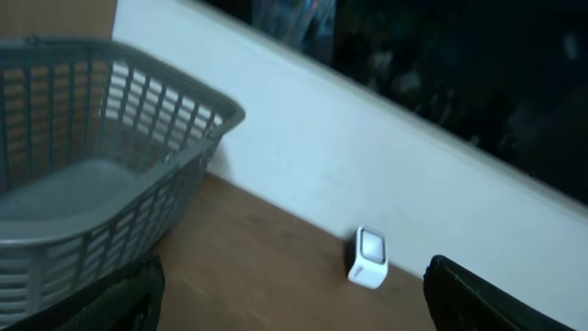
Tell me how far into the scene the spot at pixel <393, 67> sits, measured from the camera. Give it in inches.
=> Its depth is about 28.3 in.
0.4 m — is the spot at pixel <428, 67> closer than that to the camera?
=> no
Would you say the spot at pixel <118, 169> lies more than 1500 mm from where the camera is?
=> no
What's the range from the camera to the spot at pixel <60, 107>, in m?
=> Depth: 0.507 m.
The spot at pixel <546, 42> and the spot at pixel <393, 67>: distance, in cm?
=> Somewhere around 34.1 cm.
